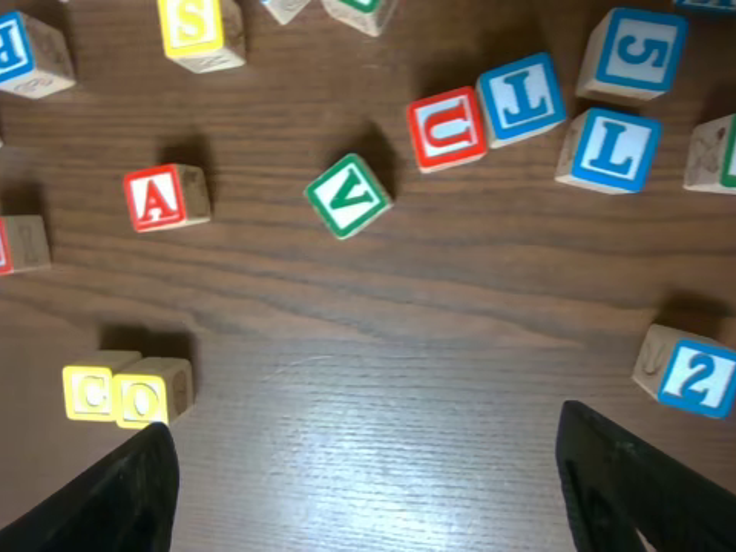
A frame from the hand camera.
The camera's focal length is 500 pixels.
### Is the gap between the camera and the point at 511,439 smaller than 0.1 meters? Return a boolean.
False

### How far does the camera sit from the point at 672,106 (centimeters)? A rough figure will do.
Around 23 centimeters.

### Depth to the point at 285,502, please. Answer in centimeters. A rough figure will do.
Around 29 centimeters.

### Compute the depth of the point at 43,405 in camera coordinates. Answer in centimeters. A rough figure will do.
30 centimeters from the camera.

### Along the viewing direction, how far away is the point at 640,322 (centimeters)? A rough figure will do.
Somewhere near 25 centimeters.

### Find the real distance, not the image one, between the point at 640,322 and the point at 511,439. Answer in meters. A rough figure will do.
Best guess: 0.09 meters.

